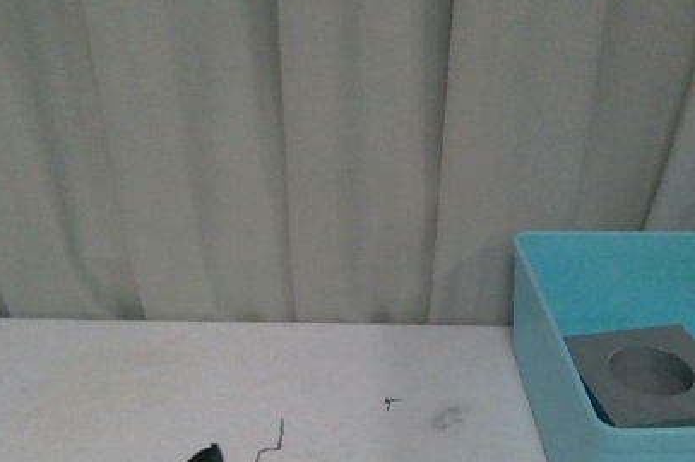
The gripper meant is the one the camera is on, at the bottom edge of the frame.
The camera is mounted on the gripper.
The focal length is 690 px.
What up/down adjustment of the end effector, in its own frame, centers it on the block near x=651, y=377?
Go 7.1 inches down.
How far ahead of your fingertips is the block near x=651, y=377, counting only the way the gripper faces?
That'd be 10.8 inches.
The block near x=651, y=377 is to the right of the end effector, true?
yes
